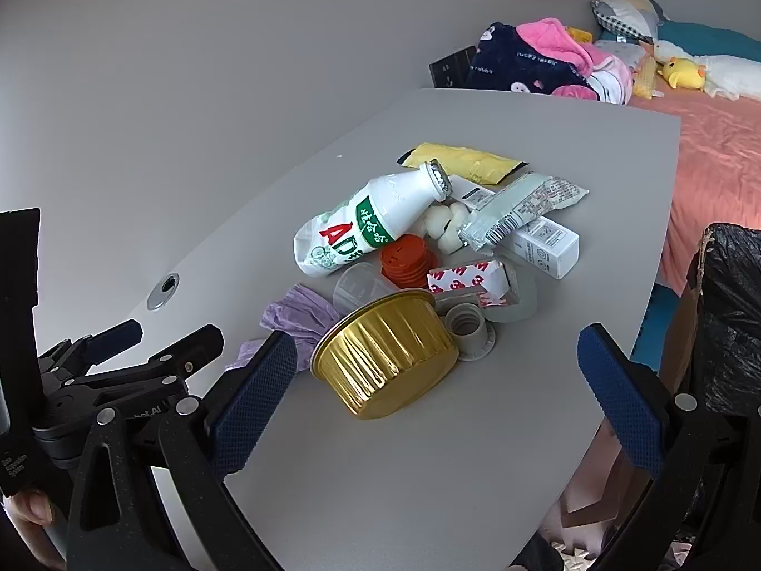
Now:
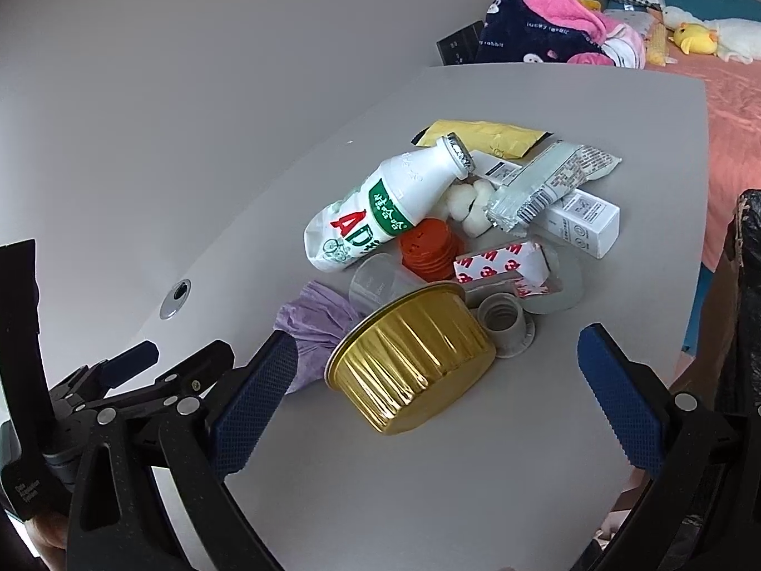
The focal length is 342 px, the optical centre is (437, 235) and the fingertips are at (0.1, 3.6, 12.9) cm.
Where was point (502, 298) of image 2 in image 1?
[467, 308]
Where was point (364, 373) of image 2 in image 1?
[345, 360]
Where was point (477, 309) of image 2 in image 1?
[445, 316]
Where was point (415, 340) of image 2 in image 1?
[391, 335]
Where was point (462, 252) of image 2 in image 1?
[435, 266]
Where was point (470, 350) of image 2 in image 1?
[436, 348]
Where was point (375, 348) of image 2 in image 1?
[355, 340]
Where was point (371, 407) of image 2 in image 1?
[349, 390]
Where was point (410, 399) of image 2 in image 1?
[383, 383]
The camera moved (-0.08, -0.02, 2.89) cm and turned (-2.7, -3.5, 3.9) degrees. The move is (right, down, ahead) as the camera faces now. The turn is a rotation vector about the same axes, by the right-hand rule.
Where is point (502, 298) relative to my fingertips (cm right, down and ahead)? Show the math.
In image 1: (467, 308)
Lens distortion: small
With the camera's turn undone = (467, 308) rotated by (2.7, 3.5, -3.9) degrees = (492, 289)
Parallax in x = 492 - 502 = -10 px
Pixels from centre = 492 - 437 = 55 px
Depth = (focal length × move right - pixels from centre × move ahead) / parallax = (342 × (-0.08) - 55 × 2.89) / (-10) = (-27.36 - 158.95) / (-10) = -186.31 / (-10) = 18.6 cm
Right of the camera = (x - centre x) × depth / focal length = (502 - 437) × 18.6 / 342 = 3.5 cm
Down from the camera = (y - centre y) × depth / focal length = (298 - 235) × 18.6 / 342 = 3.4 cm
Offset = (right, down, depth) - fingertips = (3.5, 3.4, 18.6) - (0.1, 3.6, 12.9) = (3.4, -0.2, 5.7) cm
Would the fingertips close on that exact spot? no
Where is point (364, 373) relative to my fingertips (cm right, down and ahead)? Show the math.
In image 1: (345, 360)
Lens distortion: small
With the camera's turn undone = (345, 360) rotated by (2.7, 3.5, -3.9) degrees = (376, 346)
Parallax in y = 346 - 373 = -27 px
Pixels from centre = 346 - 235 = 111 px
Depth = (focal length × move down - pixels from centre × move ahead) / parallax = (342 × (-0.02) - 111 × 2.89) / (-27) = (-6.84 - 320.79) / (-27) = -327.63 / (-27) = 12.1 cm
Right of the camera ≈ -2.8 cm
Down from the camera ≈ 5.3 cm
Offset = (right, down, depth) - fingertips = (-2.8, 5.3, 12.1) - (0.1, 3.6, 12.9) = (-2.9, 1.7, -0.8) cm
Would the fingertips close on that exact spot? maybe
